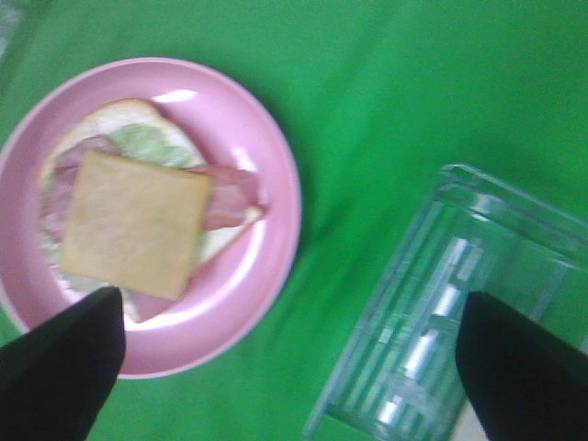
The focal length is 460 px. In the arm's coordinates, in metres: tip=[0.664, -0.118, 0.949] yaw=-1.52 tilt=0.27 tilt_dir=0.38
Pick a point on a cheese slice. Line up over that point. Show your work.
Cheese slice: at (138, 211)
Spot straight below the gripper: (312, 215)
Error right in the image: about -0.113 m
Error up in the image: about 0.005 m
Image right, in the arm's axes = (cos(yaw), sin(yaw)) = (cos(-1.52), sin(-1.52)) = (0.051, -0.999)
Image up, in the arm's axes = (-sin(yaw), cos(yaw)) = (0.999, 0.051)
Move = error right * image right + error up * image up = -0.113 * (0.051, -0.999) + 0.005 * (0.999, 0.051) = (-0.001, 0.113) m
New position = tip + move = (0.664, -0.118) + (-0.001, 0.113) = (0.663, -0.005) m
Length of the move = sqrt((-0.001)^2 + 0.113^2) = 0.113 m
Lined up before the move (within 0.02 m)? 0.113 >= 0.02, so no
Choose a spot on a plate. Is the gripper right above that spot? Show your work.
Plate: at (235, 133)
Spot straight below the gripper: (312, 215)
Error right in the image: about -0.055 m
Error up in the image: about 0.057 m
Image right, in the arm's axes = (cos(yaw), sin(yaw)) = (cos(-1.52), sin(-1.52)) = (0.051, -0.999)
Image up, in the arm's axes = (-sin(yaw), cos(yaw)) = (0.999, 0.051)
Move = error right * image right + error up * image up = -0.055 * (0.051, -0.999) + 0.057 * (0.999, 0.051) = (0.054, 0.058) m
New position = tip + move = (0.664, -0.118) + (0.054, 0.058) = (0.718, -0.060) m
Length of the move = sqrt(0.054^2 + 0.058^2) = 0.079 m
Lined up (within 0.02 m)? 0.079 >= 0.02, so no
